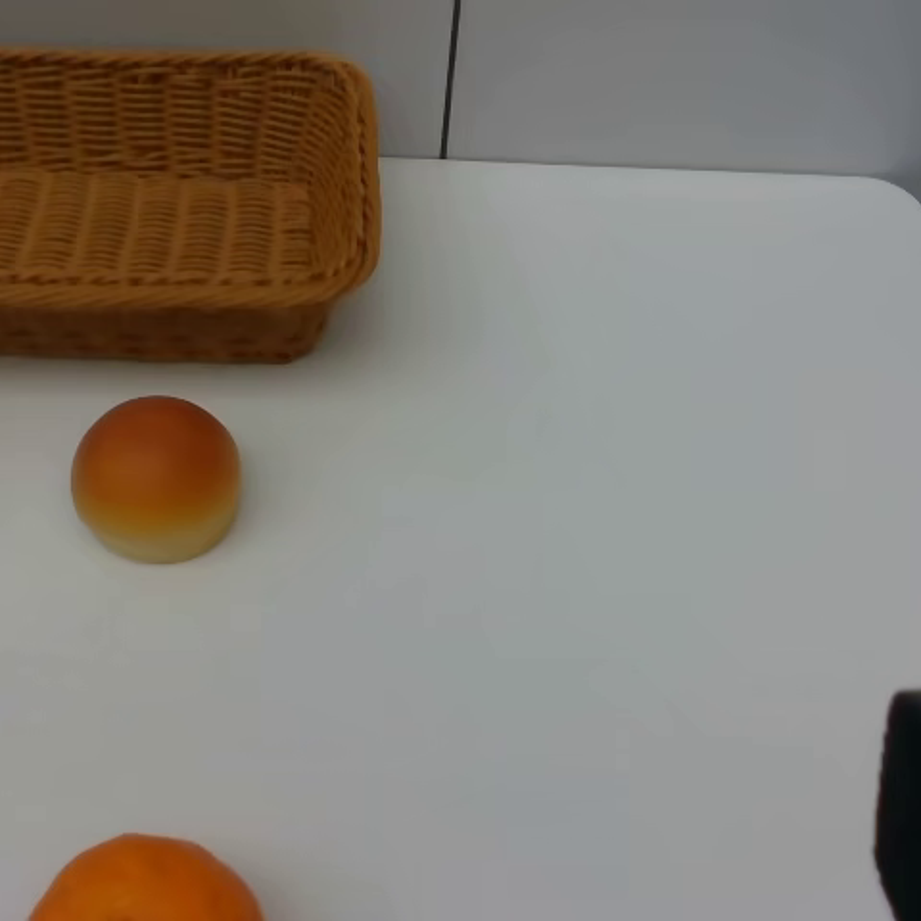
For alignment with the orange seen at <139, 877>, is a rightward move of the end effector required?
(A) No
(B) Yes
A
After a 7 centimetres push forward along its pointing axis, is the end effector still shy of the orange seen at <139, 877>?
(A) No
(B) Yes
B
